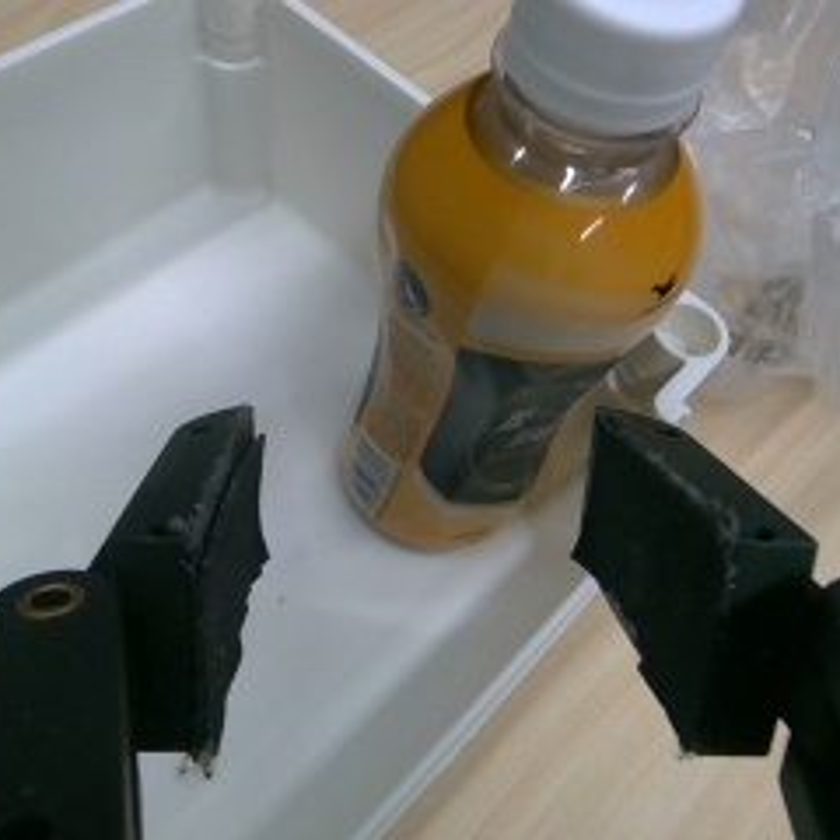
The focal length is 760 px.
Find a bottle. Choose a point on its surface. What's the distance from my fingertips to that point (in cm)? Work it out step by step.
Where the fingertips would meet: at (421, 470), depth ~ 11.4 cm
Bottle: at (540, 225), depth ~ 12.0 cm
Ahead = object depth - fingertip depth = 12.0 - 11.4 = 0.6 cm
Right of the fingertips ~ 1.9 cm
Down from the fingertips ~ -3.8 cm
Straight-line distance = sqrt(ahead**2 + right**2 + down**2) = sqrt(0.6**2 + 1.9**2 + (-3.8)**2) = 4.3 cm
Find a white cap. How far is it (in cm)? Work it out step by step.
Pixel: (607, 61)
Edge pixels: (505, 68), (712, 68)
Size in the image = 712 - 505 = 207 px
Physical size ~ 2.8 cm
Distance = focal length * physical size / size in the image = 760 * 2.8 / 207 = 10.3 cm
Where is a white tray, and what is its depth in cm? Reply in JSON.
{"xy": [50, 264], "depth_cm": 26.3}
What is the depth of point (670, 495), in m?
0.082
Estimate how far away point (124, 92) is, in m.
0.240
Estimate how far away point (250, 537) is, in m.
0.092
